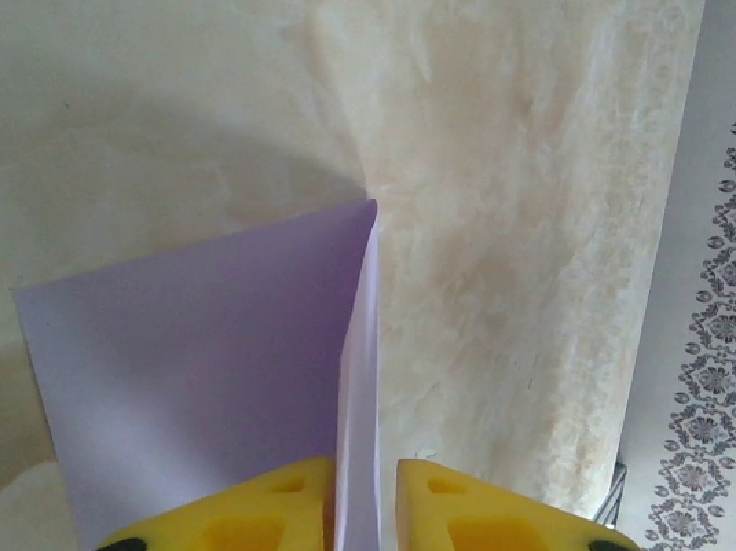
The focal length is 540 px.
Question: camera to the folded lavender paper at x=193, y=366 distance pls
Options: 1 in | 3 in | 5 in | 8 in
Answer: 5 in

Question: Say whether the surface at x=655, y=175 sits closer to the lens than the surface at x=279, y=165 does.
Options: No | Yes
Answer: No

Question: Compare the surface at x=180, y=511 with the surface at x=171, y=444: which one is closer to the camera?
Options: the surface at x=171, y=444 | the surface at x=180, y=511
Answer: the surface at x=180, y=511

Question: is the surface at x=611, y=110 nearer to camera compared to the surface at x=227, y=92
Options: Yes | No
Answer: No

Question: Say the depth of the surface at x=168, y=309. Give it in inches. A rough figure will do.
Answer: 4 in

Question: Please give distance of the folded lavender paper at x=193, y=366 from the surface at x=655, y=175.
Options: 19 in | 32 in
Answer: 19 in

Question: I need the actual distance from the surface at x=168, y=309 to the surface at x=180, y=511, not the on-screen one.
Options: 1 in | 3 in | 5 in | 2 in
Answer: 2 in

